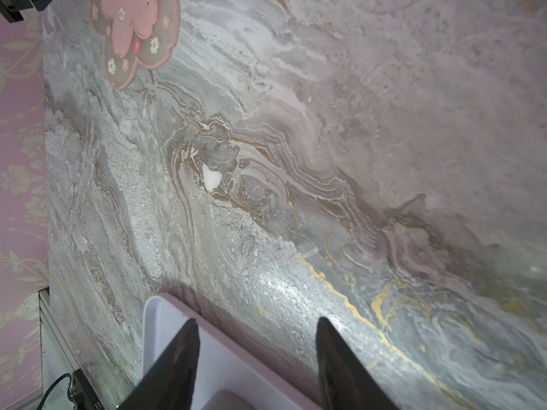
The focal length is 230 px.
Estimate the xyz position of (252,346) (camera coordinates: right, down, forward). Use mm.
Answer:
(-16, 99, 173)

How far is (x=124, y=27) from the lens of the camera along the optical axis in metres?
0.21

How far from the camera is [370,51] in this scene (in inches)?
4.41

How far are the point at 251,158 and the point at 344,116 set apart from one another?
6.1 cm

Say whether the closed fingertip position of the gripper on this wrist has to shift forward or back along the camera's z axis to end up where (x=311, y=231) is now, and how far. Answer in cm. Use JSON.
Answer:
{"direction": "forward", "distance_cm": 4.4}

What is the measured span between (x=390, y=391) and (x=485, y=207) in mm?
98

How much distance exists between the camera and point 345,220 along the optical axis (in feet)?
0.42

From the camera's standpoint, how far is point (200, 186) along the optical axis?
0.18m

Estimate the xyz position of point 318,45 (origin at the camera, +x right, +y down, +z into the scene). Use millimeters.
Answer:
(23, -79, 123)

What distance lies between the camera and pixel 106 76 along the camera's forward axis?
23.4 centimetres

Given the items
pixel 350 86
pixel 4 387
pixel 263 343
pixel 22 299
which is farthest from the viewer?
pixel 4 387

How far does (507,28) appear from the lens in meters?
0.09

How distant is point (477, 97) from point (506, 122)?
1.3cm

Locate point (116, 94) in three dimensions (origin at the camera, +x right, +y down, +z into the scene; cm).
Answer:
(-16.6, -10.9, 22.8)

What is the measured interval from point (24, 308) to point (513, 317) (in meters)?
0.76

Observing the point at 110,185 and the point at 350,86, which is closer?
the point at 350,86

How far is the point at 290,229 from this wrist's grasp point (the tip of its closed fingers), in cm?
6.4

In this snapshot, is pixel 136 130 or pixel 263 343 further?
pixel 136 130

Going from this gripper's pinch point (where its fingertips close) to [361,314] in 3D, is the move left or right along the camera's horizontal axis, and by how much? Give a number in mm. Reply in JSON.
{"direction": "right", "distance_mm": 56}

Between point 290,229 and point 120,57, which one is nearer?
point 290,229

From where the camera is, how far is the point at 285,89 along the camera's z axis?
0.14 m

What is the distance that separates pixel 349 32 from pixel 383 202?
0.262 feet

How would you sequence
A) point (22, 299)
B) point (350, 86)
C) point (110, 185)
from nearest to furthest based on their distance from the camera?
point (350, 86) → point (110, 185) → point (22, 299)

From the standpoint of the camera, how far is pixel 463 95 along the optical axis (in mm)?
99

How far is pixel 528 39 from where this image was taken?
8.8cm

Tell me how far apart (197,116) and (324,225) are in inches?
4.79

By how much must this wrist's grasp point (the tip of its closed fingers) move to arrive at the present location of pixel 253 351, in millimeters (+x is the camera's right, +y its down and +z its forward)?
(-7, 53, 79)
